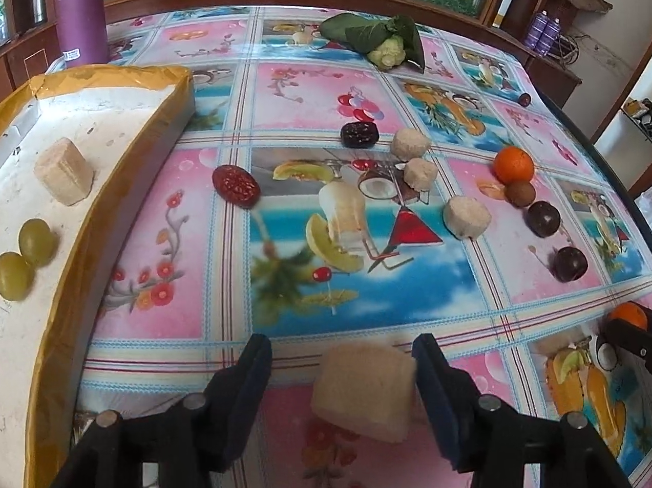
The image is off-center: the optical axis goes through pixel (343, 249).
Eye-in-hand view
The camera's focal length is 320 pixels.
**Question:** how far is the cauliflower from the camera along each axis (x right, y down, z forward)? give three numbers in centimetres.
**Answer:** (5.1, -23.0, 28.9)

